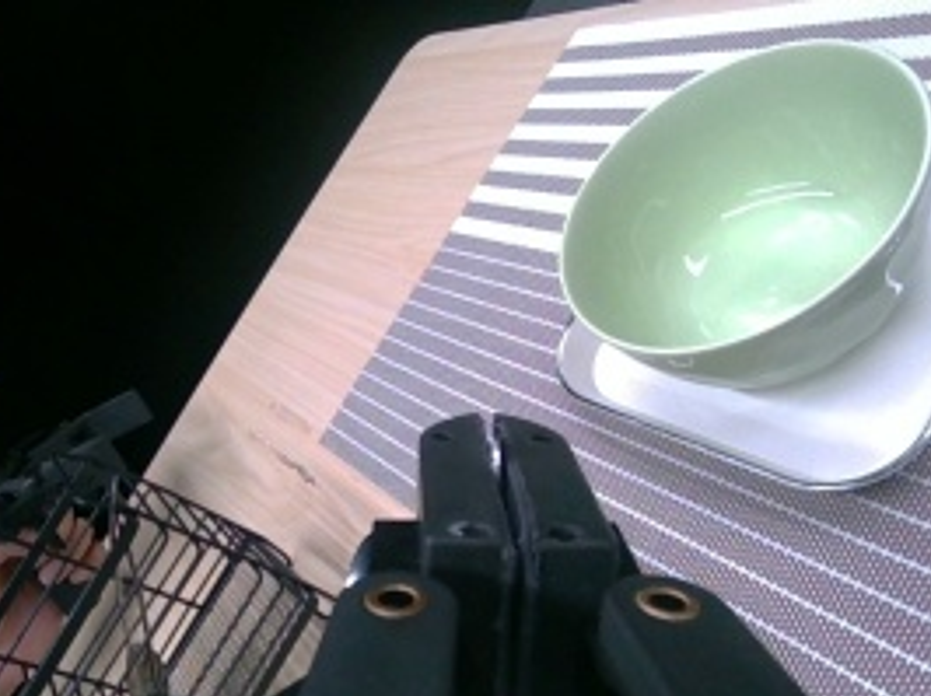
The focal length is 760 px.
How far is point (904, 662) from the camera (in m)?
0.218
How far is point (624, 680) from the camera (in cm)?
6.6
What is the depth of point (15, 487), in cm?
44.4
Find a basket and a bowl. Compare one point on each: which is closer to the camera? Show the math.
Basket: at (183, 620), depth ≈ 47.7 cm
Bowl: at (747, 218), depth ≈ 30.1 cm
Compare the depths: 30.1 < 47.7
Answer: bowl
